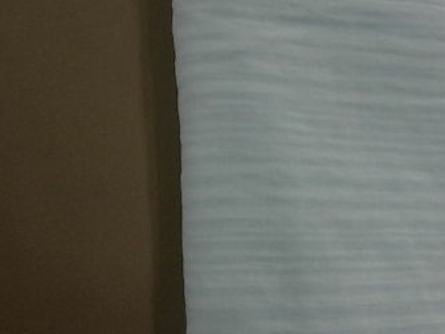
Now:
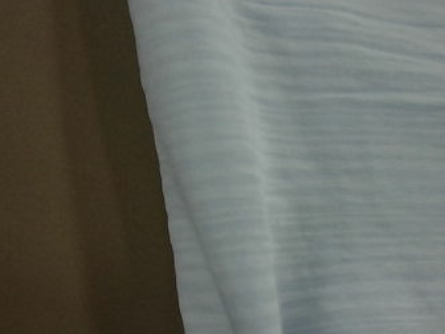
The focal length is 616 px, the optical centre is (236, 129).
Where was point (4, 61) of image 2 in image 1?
[98, 75]
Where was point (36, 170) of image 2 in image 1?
[133, 192]
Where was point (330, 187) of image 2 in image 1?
[444, 212]
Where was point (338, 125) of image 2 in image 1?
out of view
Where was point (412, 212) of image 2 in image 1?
out of view
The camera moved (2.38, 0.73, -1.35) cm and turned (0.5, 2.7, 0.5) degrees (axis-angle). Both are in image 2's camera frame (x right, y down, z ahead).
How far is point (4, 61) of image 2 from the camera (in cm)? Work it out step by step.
Match in image 1: (98, 75)
Lens distortion: small
Without the rotation = (98, 75) rotated by (-0.5, -2.7, -0.5) degrees = (67, 81)
Parallax in x = 67 − 4 = 63 px
Pixels from centre = 67 − 236 = -169 px
Depth = (focal length × move right − pixels from centre × move ahead) ÷ parallax = (616 × 2.38 − (-169) × (-1.35)) ÷ 63 = (1466.08 − 228.15) ÷ 63 = 1237.93 ÷ 63 = 19.6 cm
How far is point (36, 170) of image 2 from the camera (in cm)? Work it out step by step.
Match in image 1: (133, 192)
Lens distortion: small
Without the rotation = (133, 192) rotated by (-0.5, -2.7, -0.5) degrees = (103, 199)
Parallax in x = 103 − 36 = 67 px
Pixels from centre = 103 − 236 = -133 px
Depth = (focal length × move right − pixels from centre × move ahead) ÷ parallax = (616 × 2.38 − (-133) × (-1.35)) ÷ 67 = (1466.08 − 179.55) ÷ 67 = 1286.53 ÷ 67 = 19.2 cm
